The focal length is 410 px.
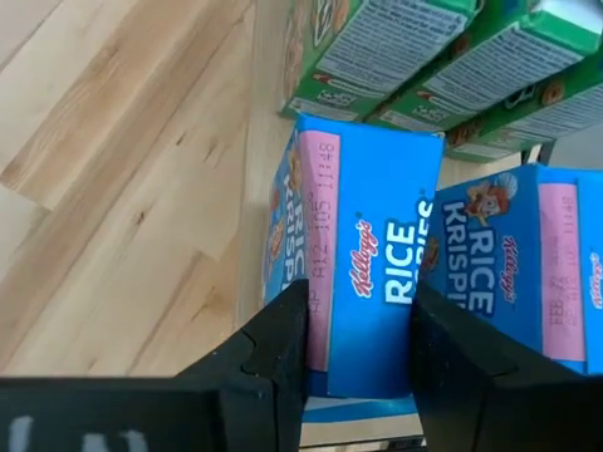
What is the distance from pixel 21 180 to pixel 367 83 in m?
0.280

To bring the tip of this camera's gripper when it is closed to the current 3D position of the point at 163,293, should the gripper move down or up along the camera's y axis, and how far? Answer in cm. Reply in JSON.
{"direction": "down", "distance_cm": 3.7}

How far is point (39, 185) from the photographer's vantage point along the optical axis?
0.320 m

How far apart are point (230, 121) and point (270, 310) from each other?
1.037 feet

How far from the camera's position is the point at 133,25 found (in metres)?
0.355

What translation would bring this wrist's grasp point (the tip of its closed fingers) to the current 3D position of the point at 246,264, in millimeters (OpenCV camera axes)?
(-42, 2, 112)

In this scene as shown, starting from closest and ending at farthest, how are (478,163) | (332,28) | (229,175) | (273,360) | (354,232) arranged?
(273,360) < (354,232) < (332,28) < (478,163) < (229,175)

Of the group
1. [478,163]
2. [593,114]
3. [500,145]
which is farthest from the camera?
[478,163]

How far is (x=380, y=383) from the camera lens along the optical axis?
0.297 feet

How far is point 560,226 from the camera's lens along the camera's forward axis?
4.94 inches

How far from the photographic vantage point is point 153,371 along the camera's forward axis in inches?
13.06

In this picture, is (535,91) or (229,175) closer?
(535,91)

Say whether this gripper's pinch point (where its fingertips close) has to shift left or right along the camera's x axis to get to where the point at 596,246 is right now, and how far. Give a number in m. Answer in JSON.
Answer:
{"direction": "right", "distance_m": 0.079}

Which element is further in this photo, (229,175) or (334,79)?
(229,175)

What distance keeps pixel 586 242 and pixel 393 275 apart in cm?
7.5

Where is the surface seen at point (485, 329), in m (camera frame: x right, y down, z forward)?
(0.034, 0.019, 0.075)

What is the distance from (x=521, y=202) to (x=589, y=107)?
0.269 feet

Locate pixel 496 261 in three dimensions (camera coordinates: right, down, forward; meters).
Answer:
(0.067, 0.012, 0.138)

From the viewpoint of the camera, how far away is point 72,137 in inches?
13.03

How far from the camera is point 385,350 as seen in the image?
9.0cm

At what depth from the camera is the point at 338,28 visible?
0.151 meters

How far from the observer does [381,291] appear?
92mm

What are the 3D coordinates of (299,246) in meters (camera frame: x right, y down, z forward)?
(0.000, 0.005, 0.107)

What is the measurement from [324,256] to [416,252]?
0.021 m

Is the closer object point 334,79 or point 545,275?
point 545,275

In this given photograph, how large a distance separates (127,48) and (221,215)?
16.3cm

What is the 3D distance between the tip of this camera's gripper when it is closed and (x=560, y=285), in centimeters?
6.7
